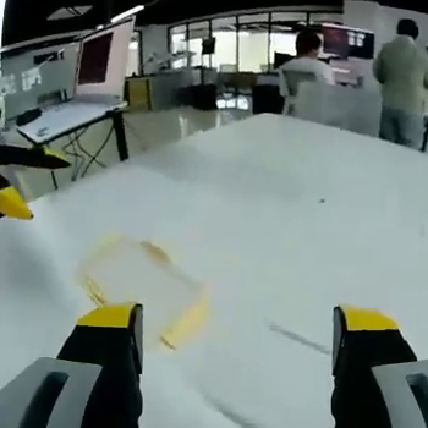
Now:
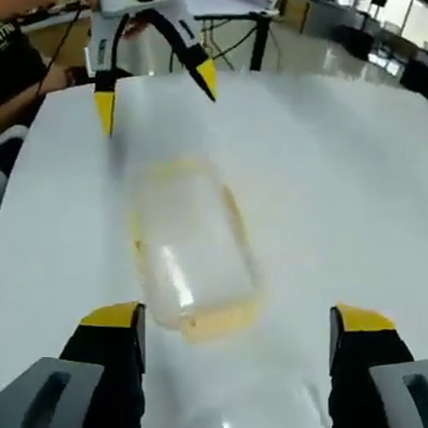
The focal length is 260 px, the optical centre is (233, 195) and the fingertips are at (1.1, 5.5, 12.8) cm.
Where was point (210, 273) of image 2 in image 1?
[166, 301]
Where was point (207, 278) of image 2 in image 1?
[165, 305]
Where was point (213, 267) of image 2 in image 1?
[165, 296]
